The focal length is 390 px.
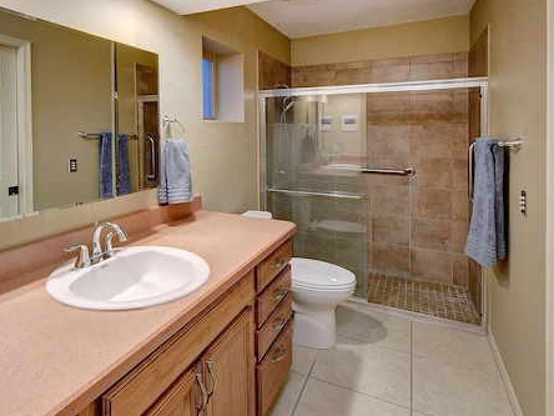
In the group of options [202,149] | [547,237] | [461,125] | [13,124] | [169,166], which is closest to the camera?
[13,124]

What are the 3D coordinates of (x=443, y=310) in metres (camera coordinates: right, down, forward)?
(1.18, 0.74, 2.98)

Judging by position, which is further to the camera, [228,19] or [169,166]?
[228,19]

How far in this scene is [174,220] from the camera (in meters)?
1.97

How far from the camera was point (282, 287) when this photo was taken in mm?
1806

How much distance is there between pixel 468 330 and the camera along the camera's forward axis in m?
2.68

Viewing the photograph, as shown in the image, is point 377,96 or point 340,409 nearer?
point 340,409

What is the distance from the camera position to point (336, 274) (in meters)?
2.52

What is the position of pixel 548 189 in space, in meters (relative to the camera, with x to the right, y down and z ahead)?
(0.89, -0.06, 1.43)

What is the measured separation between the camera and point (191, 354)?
1.07 meters

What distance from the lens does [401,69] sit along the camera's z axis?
136 inches

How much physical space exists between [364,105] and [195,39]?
145cm

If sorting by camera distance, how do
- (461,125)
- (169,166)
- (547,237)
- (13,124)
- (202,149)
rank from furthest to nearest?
(461,125) → (202,149) → (169,166) → (547,237) → (13,124)

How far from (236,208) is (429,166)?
1705 millimetres

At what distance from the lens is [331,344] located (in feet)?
7.87

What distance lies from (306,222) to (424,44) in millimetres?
1754

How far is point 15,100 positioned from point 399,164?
2.99 meters

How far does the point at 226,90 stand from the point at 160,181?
1.18m

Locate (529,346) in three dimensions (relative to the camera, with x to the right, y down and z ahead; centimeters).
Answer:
(100, 55, 170)

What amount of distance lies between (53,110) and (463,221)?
3.10 m

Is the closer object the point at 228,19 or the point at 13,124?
the point at 13,124

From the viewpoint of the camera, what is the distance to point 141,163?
170 centimetres

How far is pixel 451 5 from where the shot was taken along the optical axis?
3045mm
